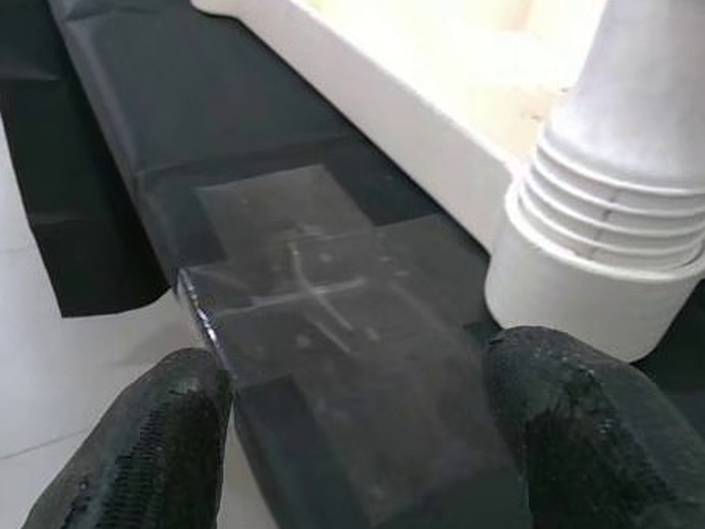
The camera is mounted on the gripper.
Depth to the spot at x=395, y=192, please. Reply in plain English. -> Measured from the camera, the spot at x=395, y=192 is 25.7cm away.
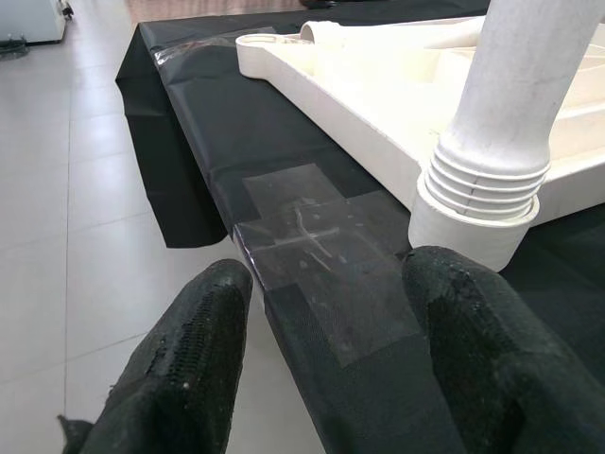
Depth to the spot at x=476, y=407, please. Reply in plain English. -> Measured from the camera, the spot at x=476, y=407 is 6.7cm away.
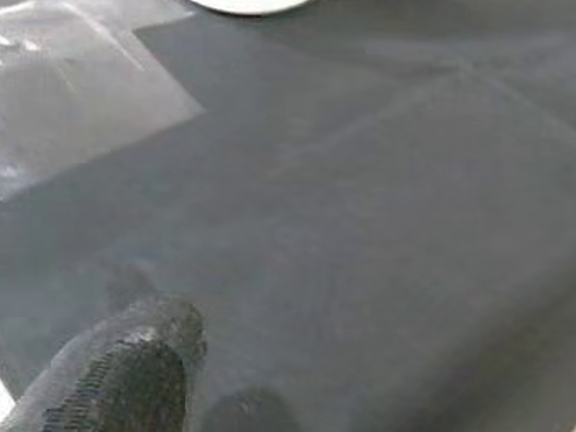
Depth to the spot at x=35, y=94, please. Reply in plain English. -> Measured from the camera, the spot at x=35, y=94 is 24.2cm away.
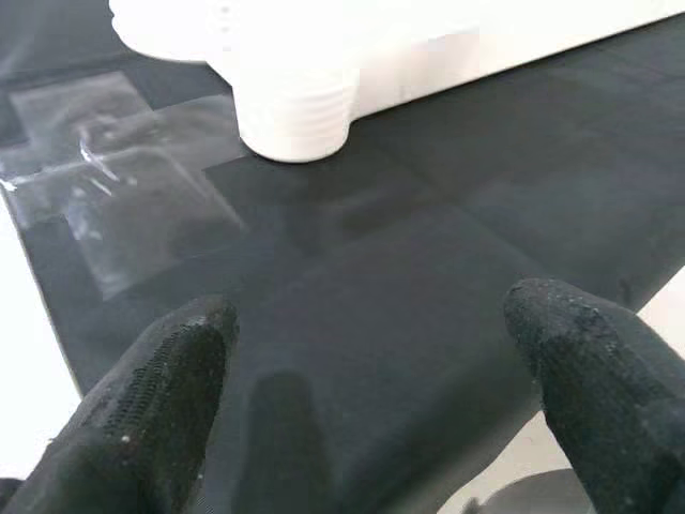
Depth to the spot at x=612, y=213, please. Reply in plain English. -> Measured from the camera, the spot at x=612, y=213 is 26.6cm away.
